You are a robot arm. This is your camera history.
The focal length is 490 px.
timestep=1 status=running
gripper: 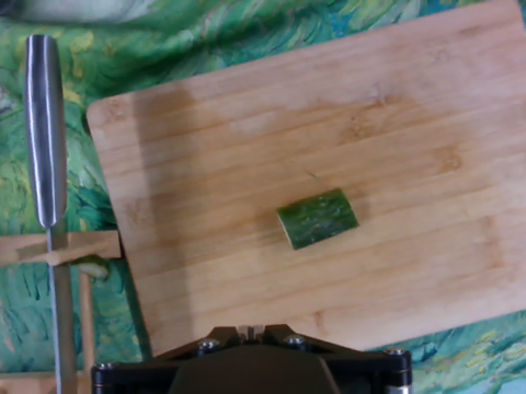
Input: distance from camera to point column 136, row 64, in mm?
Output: 372 mm.
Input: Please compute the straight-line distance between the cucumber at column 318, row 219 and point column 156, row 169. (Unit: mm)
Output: 129 mm.
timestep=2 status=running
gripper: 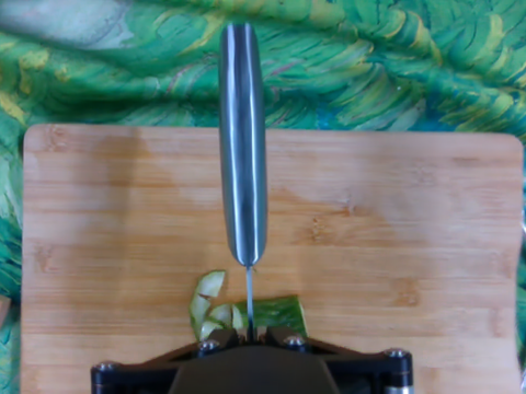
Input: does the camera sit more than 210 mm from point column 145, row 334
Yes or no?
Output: Yes.
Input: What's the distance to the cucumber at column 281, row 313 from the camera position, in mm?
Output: 323 mm.
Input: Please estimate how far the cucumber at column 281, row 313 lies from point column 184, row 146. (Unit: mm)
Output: 129 mm.
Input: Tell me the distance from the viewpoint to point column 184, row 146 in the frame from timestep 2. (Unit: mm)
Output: 335 mm.
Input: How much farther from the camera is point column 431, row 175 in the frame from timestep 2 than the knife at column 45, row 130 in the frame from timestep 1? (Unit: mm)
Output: 46 mm.
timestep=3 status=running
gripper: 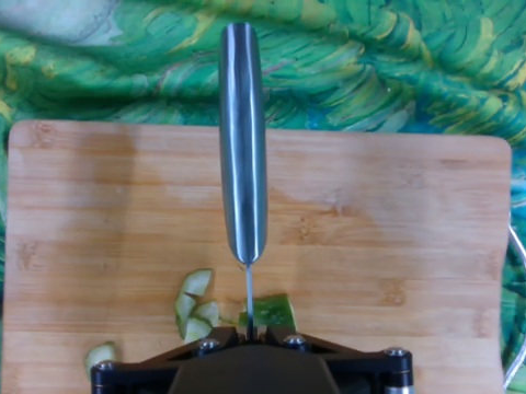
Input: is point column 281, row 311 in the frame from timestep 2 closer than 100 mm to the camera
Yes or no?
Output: No.
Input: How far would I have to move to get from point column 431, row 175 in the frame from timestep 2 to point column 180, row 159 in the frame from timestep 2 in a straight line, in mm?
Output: 172 mm.
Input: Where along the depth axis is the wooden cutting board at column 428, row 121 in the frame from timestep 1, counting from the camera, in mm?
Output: 379 mm.
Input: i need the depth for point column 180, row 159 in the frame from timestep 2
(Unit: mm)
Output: 335 mm.
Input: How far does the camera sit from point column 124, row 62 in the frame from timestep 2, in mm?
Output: 333 mm.
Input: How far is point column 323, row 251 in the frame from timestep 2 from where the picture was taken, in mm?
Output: 337 mm.
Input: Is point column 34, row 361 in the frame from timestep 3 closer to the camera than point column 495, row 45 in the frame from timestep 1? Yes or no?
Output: Yes.
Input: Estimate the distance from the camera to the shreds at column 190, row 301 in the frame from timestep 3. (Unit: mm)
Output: 327 mm.
